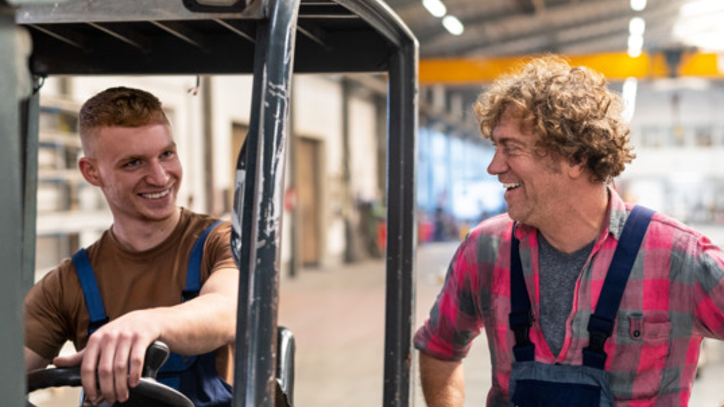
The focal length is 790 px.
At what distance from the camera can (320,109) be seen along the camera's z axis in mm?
17264

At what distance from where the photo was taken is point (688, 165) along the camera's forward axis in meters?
33.1

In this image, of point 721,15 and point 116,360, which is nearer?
point 116,360

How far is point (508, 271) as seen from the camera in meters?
2.12

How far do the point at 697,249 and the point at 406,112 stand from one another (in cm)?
85

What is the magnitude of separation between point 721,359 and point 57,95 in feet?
23.4

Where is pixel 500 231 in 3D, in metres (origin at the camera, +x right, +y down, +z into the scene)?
(0.39, 0.08, 2.19)

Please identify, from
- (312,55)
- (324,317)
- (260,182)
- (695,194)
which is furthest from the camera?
(695,194)

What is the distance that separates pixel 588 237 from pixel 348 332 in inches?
284

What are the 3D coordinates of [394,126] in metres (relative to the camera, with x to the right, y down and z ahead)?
(0.09, -0.22, 2.25)

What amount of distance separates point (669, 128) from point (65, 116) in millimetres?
30317

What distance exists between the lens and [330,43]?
2259 millimetres

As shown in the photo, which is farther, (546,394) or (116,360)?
(546,394)

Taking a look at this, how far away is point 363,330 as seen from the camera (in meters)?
9.18

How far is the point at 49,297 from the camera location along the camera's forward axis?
85.8 inches

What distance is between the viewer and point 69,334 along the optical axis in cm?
222

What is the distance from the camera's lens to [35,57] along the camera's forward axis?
7.37ft

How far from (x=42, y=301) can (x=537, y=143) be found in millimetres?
1394

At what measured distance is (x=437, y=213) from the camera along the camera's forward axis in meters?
26.8

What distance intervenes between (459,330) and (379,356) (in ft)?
18.3

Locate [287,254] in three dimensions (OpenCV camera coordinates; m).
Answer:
(-1.42, 0.97, 15.23)

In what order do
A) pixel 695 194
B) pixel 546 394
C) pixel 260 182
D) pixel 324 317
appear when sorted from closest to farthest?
pixel 260 182
pixel 546 394
pixel 324 317
pixel 695 194

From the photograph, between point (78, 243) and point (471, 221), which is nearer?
point (78, 243)
